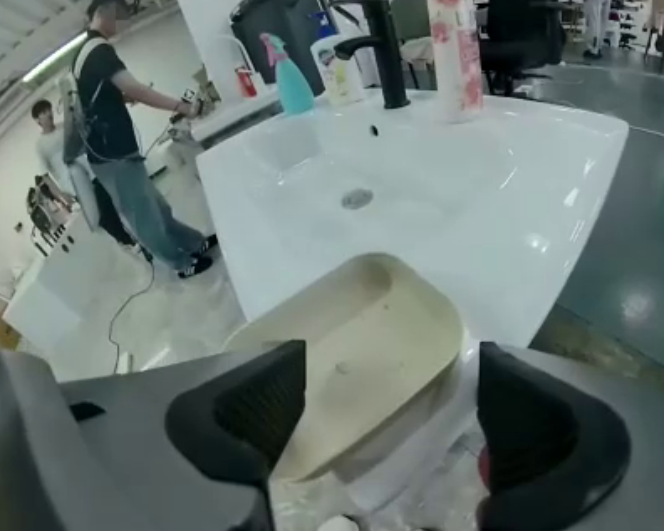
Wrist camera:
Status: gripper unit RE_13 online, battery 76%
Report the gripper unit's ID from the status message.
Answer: The unit is RE_13.
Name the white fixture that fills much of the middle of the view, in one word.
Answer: Sink
What depth does the camera see the black tap at pixel x=386, y=49 at? Reply in plain English.
Answer: From the lens, the black tap at pixel x=386, y=49 is about 28.8 centimetres away.
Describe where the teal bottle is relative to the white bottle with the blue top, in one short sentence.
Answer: The teal bottle is just to the left of the white bottle with the blue top.
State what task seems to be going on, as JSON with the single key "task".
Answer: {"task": "handling a beige tray at a washbasin"}
